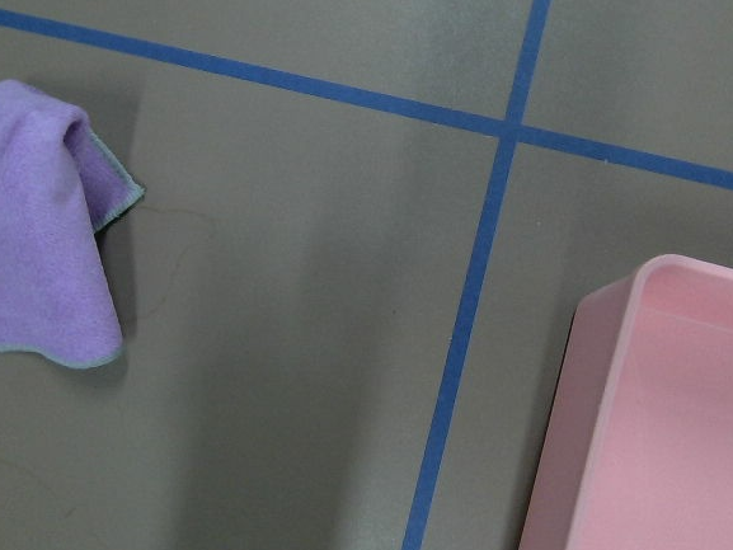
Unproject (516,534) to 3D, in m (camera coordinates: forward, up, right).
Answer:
(0.320, -0.141, 0.082)

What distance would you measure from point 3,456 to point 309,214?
8.87 inches

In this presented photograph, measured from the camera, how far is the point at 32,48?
35.6 centimetres

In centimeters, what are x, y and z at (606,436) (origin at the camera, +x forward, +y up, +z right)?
(31.8, -8.8, 13.0)

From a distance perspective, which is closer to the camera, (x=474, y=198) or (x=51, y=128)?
(x=51, y=128)

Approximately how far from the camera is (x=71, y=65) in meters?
0.354

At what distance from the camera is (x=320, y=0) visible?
348mm

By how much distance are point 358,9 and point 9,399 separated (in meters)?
0.306

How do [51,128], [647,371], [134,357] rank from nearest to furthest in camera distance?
1. [51,128]
2. [647,371]
3. [134,357]

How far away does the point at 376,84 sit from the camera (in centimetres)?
34.3

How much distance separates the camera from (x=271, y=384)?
334 mm

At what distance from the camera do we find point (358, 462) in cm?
32.8

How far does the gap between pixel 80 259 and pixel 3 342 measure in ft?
0.306

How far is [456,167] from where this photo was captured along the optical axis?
13.25 inches

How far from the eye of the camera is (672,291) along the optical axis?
0.271 metres

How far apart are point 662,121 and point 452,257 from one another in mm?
142

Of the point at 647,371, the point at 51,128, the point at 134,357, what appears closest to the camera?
the point at 51,128

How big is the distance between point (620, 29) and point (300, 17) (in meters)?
0.187

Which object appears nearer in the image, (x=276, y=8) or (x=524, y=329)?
(x=524, y=329)

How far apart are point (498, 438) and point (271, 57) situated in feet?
0.838

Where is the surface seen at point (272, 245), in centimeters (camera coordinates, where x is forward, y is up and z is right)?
(33.9, 1.7, -5.4)

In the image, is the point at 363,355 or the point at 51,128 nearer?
the point at 51,128

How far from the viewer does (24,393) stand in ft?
1.125
